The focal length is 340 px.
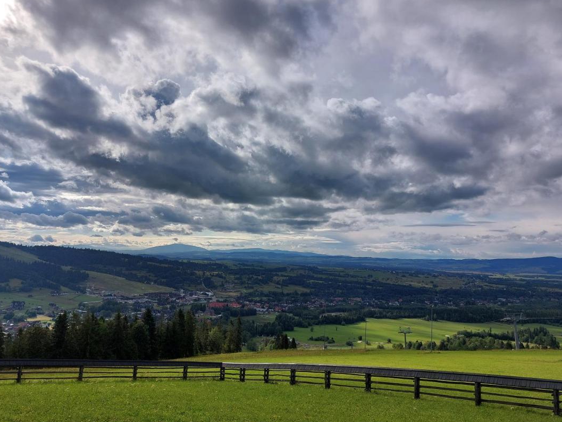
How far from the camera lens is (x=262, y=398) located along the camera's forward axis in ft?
75.7

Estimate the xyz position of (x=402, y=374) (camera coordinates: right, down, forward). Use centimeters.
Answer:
(875, 1191, 2526)

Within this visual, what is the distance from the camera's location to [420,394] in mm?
24666

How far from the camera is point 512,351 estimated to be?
60.5 m

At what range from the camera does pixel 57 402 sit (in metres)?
19.0

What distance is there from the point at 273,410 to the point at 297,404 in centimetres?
228

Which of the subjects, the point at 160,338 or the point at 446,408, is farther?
the point at 160,338

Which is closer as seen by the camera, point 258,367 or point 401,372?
point 401,372

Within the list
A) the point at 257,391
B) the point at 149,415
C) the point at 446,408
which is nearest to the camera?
the point at 149,415

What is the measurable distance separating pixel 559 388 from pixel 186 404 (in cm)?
2152

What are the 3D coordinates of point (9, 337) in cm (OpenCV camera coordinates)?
(-5609, 2613, 6990)

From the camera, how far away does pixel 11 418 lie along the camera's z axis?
15744mm

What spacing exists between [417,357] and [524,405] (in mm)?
34495

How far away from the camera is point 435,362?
44334mm

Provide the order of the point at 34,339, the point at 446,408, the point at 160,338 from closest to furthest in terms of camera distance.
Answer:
the point at 446,408, the point at 34,339, the point at 160,338

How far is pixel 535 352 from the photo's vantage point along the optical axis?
58678mm

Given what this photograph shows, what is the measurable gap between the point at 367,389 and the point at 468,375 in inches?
273

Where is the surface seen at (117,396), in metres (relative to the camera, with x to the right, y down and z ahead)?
(-10.13, 11.45, 21.06)

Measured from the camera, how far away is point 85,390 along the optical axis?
22326 mm

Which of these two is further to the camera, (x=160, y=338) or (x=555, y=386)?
(x=160, y=338)

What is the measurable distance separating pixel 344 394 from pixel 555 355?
48.0 meters

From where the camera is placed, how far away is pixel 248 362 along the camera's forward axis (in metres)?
50.0

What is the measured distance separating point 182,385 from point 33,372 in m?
11.8
